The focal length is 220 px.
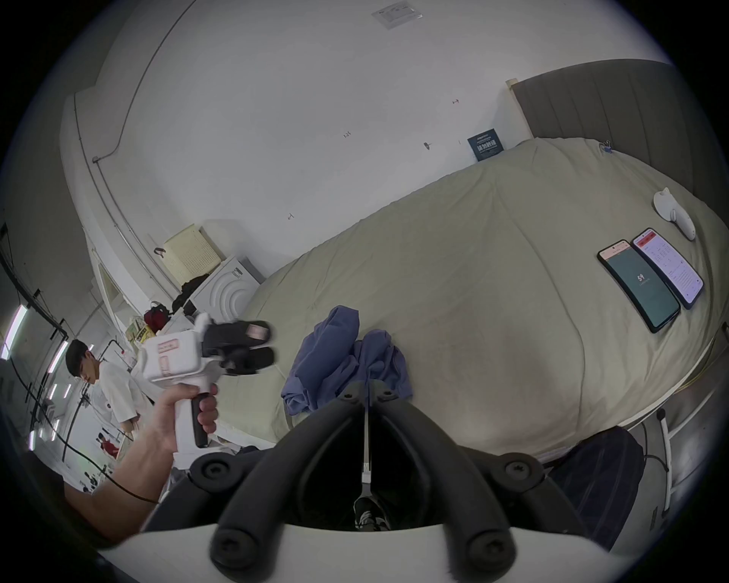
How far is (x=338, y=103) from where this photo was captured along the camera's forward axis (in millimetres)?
875

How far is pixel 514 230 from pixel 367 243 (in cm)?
53.9

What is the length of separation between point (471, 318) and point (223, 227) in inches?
75.65

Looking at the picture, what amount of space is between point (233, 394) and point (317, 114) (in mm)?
1384

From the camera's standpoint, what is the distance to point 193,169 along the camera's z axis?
1.19m

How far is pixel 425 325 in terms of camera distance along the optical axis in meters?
0.35

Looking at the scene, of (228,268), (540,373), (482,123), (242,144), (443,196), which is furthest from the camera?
(228,268)

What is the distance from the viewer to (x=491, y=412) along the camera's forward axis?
19.1 centimetres

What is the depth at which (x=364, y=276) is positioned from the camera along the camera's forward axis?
608 mm

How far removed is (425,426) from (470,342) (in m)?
0.25

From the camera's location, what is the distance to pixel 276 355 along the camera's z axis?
56.4cm

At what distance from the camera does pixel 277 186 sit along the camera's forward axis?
4.093 feet

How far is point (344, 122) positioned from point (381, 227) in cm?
68.9

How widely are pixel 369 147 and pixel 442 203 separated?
64.5cm

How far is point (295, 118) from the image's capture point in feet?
3.12

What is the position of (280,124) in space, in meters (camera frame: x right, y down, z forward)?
(-0.505, -1.005, 0.976)

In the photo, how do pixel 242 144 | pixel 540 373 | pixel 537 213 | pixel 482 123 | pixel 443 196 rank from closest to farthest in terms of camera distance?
pixel 540 373
pixel 537 213
pixel 443 196
pixel 482 123
pixel 242 144

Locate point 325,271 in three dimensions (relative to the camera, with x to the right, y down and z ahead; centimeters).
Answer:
(-15.6, -7.8, 83.6)

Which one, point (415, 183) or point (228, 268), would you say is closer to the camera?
point (415, 183)

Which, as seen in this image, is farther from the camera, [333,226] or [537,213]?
[333,226]

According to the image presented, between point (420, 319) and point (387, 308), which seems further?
point (387, 308)

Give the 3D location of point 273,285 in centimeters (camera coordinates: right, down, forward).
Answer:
(-55.2, -3.5, 123.1)

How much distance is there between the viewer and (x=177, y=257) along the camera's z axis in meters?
1.26
